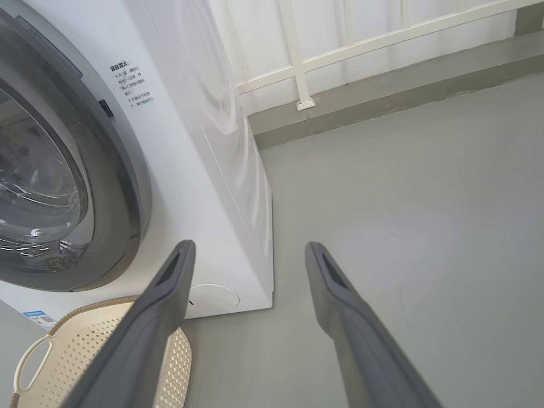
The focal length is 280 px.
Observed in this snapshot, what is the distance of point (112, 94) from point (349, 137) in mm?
869

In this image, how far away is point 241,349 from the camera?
0.505 metres

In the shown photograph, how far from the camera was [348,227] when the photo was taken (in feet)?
2.237

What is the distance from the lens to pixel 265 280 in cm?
52.4

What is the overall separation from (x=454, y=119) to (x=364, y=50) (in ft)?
1.310

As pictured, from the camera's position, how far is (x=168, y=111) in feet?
0.994

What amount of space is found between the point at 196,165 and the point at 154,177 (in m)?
0.062

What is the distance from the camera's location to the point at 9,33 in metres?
0.210

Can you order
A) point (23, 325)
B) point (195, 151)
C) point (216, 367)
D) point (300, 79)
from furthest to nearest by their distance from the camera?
point (300, 79), point (23, 325), point (216, 367), point (195, 151)

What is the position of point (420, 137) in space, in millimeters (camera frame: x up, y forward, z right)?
(205, 897, 458)

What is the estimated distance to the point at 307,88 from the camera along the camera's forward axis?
1.088 m

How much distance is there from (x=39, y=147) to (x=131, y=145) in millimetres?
144

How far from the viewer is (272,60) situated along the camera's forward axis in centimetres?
104.7

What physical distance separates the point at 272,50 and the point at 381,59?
0.458 m

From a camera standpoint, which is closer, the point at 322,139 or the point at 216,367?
the point at 216,367

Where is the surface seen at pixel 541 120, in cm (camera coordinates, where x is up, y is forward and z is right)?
(22.8, 79.1, 73.1)

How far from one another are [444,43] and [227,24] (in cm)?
85.1

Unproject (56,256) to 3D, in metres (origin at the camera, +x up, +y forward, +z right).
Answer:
(-0.086, 0.401, -0.344)

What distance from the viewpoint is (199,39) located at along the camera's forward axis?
16.61 inches

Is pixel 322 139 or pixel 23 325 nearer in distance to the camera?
pixel 23 325

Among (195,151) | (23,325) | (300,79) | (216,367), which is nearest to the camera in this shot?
(195,151)

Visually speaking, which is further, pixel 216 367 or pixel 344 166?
pixel 344 166

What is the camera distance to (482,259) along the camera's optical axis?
52.2 cm
